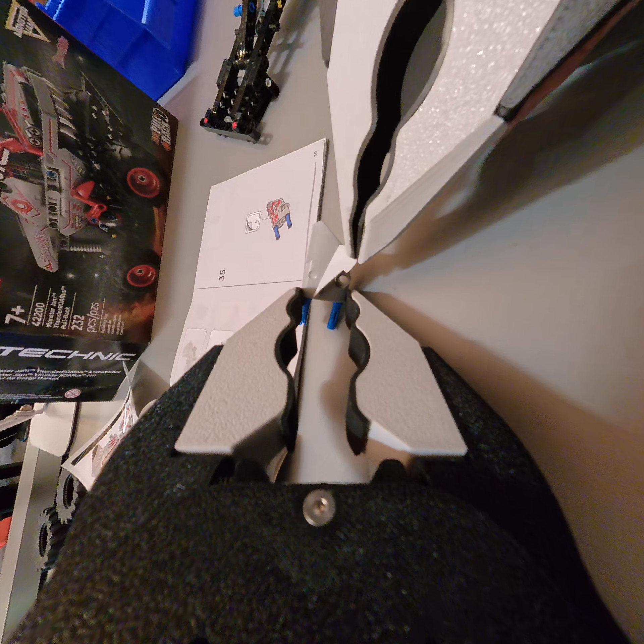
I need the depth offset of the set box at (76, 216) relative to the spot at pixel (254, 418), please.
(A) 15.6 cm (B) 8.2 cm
A
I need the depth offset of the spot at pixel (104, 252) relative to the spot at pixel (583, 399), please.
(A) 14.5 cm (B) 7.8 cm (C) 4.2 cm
A
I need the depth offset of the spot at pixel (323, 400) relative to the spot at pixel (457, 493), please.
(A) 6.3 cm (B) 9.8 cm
B
